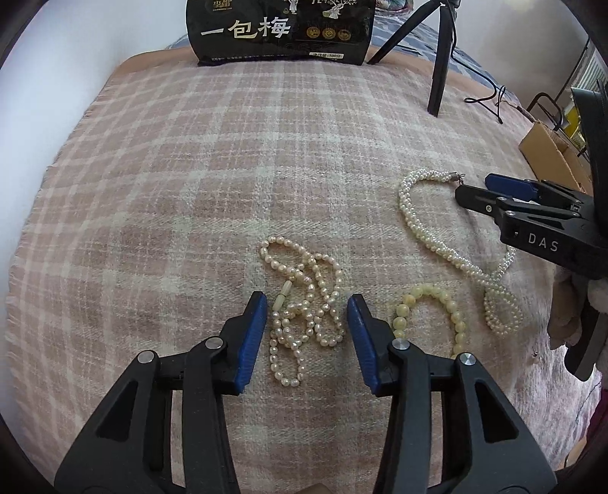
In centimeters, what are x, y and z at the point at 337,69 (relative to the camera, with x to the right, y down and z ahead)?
(4.0, -21.1, 23.3)

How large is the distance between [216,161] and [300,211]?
2.85 inches

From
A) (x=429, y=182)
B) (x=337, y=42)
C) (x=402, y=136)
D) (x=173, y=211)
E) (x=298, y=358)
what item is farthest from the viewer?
(x=337, y=42)

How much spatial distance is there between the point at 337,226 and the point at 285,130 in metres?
0.09

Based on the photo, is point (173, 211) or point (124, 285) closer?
point (124, 285)

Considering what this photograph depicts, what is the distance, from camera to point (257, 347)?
0.09 metres

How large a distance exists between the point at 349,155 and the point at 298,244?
0.08 meters

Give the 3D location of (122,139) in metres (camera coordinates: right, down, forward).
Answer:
(-0.177, -0.097, 0.161)

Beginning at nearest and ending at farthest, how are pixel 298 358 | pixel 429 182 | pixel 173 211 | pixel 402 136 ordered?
1. pixel 298 358
2. pixel 173 211
3. pixel 429 182
4. pixel 402 136

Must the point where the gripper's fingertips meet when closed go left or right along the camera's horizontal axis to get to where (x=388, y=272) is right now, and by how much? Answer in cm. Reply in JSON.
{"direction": "right", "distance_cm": 4.9}

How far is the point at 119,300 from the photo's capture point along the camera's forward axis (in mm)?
105

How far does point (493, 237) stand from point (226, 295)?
20.4cm

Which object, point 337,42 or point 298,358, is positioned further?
point 337,42

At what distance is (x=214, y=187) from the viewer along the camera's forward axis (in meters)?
0.14

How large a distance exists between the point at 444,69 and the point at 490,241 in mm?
209

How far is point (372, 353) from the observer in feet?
0.24

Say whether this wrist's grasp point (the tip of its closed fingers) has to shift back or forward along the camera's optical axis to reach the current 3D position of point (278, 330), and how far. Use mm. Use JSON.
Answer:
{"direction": "back", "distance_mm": 19}

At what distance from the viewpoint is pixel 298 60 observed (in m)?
0.24

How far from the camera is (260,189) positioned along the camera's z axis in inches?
5.73

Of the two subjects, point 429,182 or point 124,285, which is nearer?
point 124,285

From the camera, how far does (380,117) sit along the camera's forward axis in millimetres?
194

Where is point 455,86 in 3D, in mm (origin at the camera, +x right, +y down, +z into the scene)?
(257, -263, 274)

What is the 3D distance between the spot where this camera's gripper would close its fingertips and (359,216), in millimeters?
62

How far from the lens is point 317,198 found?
0.15 m

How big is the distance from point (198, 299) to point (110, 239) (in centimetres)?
8.2

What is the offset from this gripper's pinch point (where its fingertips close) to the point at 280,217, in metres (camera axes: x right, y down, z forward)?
(-0.014, -0.048, 0.008)

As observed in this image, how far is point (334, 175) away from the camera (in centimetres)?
15.6
